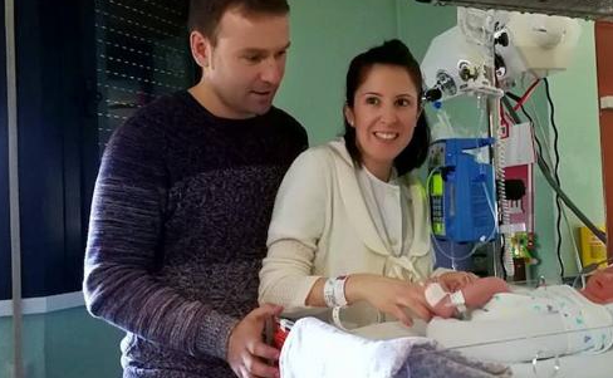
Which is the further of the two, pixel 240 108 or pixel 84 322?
pixel 84 322

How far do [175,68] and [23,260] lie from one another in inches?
40.3

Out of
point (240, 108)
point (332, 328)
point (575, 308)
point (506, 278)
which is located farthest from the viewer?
point (506, 278)

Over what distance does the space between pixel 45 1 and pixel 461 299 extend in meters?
1.79

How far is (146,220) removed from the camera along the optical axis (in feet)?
3.12

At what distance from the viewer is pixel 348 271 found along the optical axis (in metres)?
1.03

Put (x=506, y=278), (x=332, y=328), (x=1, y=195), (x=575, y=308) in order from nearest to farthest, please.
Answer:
1. (x=332, y=328)
2. (x=575, y=308)
3. (x=506, y=278)
4. (x=1, y=195)

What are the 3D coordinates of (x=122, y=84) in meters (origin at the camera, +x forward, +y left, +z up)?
(2.36, 0.70, 0.40)

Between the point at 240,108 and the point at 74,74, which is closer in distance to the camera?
the point at 240,108

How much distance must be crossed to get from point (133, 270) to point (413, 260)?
49 cm

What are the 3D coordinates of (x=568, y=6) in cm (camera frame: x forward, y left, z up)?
(131, -57, 40)

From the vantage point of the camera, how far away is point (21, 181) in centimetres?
200

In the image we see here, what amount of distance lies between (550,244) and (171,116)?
170cm

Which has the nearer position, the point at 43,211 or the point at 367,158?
the point at 367,158

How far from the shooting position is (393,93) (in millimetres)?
1103

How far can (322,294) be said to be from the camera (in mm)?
912

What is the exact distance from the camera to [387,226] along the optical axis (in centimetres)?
111

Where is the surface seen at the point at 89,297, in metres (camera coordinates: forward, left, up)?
(0.92, 0.32, -0.16)

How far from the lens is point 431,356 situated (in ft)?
2.04

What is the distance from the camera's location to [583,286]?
1.22m

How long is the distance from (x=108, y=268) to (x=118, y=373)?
137 cm

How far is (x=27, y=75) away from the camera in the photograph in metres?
2.01

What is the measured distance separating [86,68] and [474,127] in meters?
1.45
